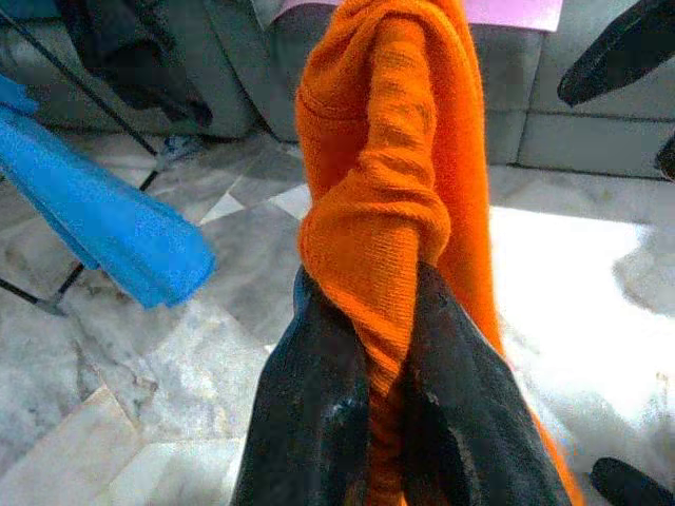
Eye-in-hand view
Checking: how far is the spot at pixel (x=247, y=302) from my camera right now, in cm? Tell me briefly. The depth of the spot at pixel (x=247, y=302) is 102.4 centimeters.
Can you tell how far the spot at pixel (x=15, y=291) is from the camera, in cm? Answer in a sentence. Along the camera's viewing axis, the spot at pixel (x=15, y=291) is 102.3 centimeters out.
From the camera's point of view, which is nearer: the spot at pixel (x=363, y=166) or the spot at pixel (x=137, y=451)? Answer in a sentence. Looking at the spot at pixel (x=363, y=166) and the spot at pixel (x=137, y=451), what sits nearer the lens is the spot at pixel (x=363, y=166).
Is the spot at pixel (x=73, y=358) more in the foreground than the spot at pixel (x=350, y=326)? No
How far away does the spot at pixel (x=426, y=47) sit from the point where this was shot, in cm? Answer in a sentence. Relative to the camera, the spot at pixel (x=426, y=47) sits at a depth of 7.7 centimeters.
